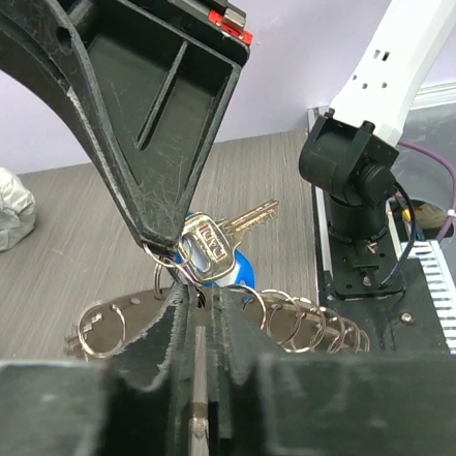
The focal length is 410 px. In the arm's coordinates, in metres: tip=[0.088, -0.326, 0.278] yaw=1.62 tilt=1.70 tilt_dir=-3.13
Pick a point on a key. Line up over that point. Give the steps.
Key: pixel (236, 228)
Spot straight below the gripper: (203, 295)
Gap right in the picture: about 0.015 m
Gap up in the picture: about 0.024 m
Picture right, in the arm's axes = (cos(yaw), sin(yaw)) = (cos(1.62), sin(1.62)) = (-0.049, 0.999)
Picture up, in the arm's axes = (-sin(yaw), cos(yaw)) = (-0.999, -0.049)
Move = gap right * picture right + gap up * picture up = 0.015 * (-0.049, 0.999) + 0.024 * (-0.999, -0.049) = (-0.025, 0.014) m
New position = tip + move = (0.088, -0.326) + (-0.025, 0.014) = (0.063, -0.312) m
Length of the move = sqrt((-0.025)^2 + 0.014^2) = 0.029 m
Lined up before moving (within 0.02 m)? 0.029 >= 0.02, so no
